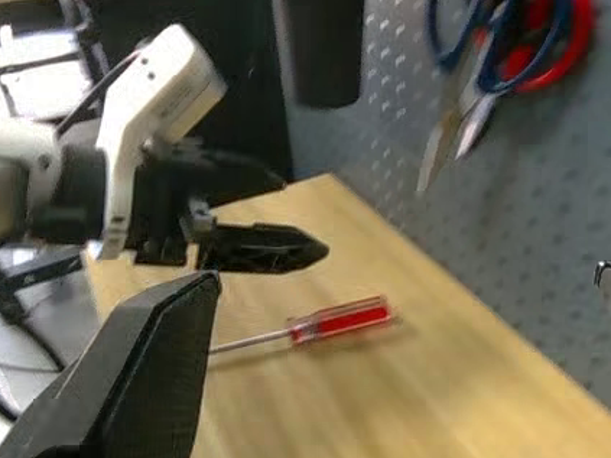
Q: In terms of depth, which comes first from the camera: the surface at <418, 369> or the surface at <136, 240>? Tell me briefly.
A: The surface at <136, 240>, it seems.
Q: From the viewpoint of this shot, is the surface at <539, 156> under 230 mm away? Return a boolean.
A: False
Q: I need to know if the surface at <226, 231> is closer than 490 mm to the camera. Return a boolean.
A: True
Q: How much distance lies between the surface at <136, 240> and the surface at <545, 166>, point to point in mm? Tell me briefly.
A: About 247 mm apart.
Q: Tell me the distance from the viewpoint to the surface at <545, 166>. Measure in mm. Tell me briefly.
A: Estimated at 345 mm.
